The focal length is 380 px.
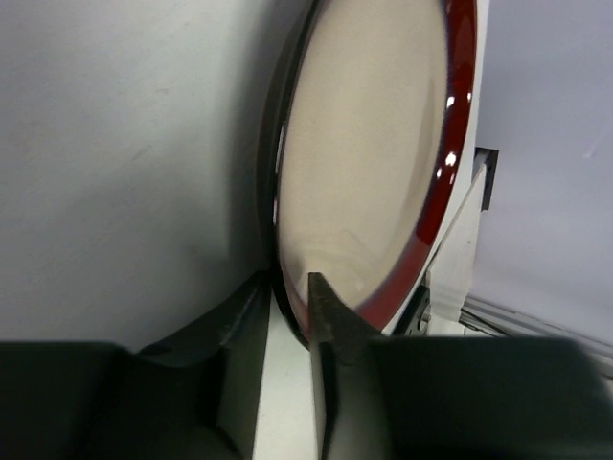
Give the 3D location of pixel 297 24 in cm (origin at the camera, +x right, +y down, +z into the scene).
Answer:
(-0.2, -6.9, 12.2)

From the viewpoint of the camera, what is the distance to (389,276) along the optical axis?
0.243 metres

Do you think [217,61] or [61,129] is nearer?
[61,129]

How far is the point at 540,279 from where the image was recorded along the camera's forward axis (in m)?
0.533

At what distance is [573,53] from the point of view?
1.134 ft

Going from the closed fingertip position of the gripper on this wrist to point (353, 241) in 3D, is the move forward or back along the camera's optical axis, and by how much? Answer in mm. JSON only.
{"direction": "forward", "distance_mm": 48}

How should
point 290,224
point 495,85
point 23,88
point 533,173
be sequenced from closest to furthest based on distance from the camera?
1. point 23,88
2. point 290,224
3. point 495,85
4. point 533,173

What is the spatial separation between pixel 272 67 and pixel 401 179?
128mm

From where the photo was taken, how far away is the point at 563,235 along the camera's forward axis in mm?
475

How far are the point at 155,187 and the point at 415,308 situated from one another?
306 millimetres

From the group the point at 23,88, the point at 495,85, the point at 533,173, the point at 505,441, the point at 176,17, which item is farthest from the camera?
the point at 533,173

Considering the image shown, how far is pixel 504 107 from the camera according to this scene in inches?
16.38

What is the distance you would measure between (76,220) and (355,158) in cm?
12.7

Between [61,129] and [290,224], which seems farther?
[290,224]

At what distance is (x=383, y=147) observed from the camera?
0.197 m

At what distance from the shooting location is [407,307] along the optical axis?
35.6 centimetres

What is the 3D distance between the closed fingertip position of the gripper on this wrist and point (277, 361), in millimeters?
52

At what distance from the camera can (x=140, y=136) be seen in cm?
9.0

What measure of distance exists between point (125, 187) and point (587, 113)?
44.7cm

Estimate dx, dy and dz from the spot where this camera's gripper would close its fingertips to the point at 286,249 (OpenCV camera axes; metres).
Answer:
(-0.001, -0.011, 0.002)

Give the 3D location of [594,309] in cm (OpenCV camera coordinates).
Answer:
(40.3, 10.1, 51.1)

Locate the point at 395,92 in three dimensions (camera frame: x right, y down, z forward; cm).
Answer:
(4.7, -7.3, 19.1)

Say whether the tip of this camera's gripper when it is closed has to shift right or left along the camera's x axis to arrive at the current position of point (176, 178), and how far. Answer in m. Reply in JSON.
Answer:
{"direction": "left", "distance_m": 0.029}

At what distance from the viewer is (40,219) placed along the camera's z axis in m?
0.078

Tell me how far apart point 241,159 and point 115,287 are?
0.054m

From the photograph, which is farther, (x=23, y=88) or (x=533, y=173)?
(x=533, y=173)

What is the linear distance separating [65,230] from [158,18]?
0.053 meters
